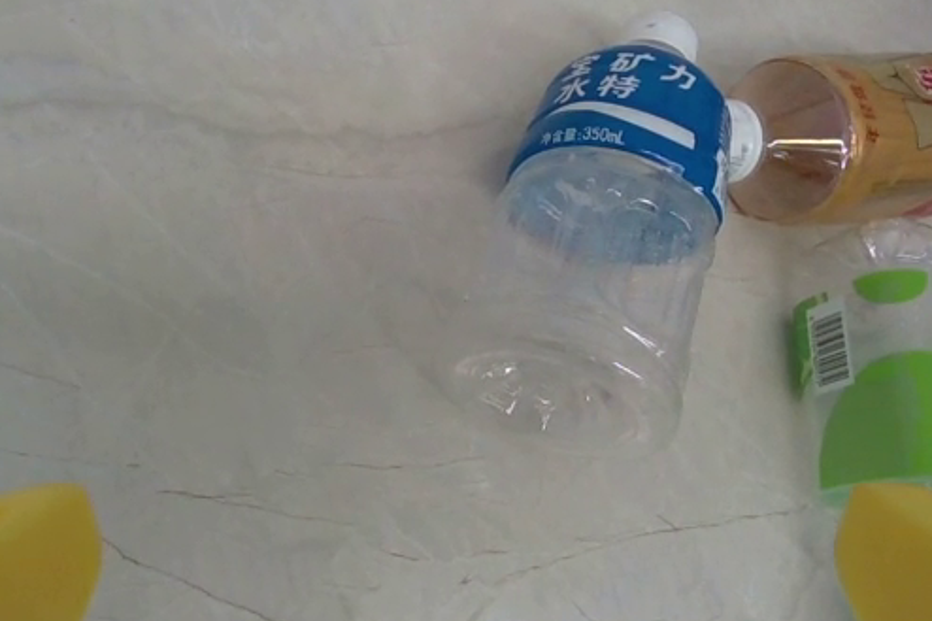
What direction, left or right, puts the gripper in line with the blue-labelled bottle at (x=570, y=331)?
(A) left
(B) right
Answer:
B
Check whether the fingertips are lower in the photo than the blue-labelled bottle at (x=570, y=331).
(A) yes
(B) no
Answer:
A
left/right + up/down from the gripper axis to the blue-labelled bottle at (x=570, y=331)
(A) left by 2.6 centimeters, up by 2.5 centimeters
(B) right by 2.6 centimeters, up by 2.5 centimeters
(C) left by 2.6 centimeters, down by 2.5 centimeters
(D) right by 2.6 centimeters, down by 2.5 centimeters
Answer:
D
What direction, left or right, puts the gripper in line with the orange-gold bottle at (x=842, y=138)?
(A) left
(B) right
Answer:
B
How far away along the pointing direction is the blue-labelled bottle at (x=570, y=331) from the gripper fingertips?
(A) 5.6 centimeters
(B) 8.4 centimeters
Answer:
B
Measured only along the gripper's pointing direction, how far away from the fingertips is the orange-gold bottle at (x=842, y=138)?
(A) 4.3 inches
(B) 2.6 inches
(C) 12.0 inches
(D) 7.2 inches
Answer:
D
